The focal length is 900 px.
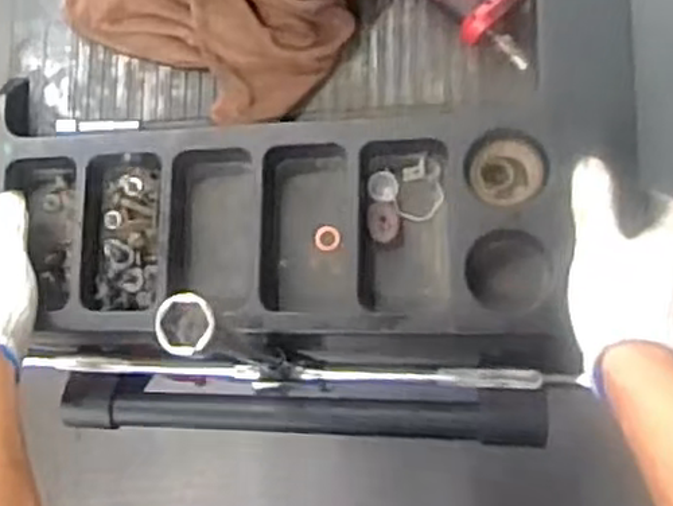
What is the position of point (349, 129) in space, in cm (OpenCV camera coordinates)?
(0.7, -8.6, 64.6)

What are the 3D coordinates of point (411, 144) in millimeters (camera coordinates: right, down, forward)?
(50, -76, 653)

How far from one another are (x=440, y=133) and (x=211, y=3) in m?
0.195

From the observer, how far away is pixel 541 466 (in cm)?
143.2

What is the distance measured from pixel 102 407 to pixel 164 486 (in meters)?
0.857

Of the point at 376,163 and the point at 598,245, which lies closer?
the point at 598,245

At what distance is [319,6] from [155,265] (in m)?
0.221

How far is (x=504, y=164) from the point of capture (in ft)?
2.164

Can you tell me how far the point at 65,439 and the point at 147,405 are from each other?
2.788ft

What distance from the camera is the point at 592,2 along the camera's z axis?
0.636m

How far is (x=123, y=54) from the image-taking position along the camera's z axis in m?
0.702

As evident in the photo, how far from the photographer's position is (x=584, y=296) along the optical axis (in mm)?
590

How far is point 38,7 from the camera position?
2.418 ft

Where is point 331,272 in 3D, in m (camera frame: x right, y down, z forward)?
(-0.005, 0.014, 0.663)

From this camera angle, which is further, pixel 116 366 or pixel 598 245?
pixel 116 366

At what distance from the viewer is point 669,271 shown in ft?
1.876

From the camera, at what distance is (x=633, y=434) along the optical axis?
547mm

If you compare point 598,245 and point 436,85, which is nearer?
point 598,245

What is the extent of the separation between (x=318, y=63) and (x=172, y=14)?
0.119 m

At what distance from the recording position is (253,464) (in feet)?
4.895

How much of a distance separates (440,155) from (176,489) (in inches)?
39.94
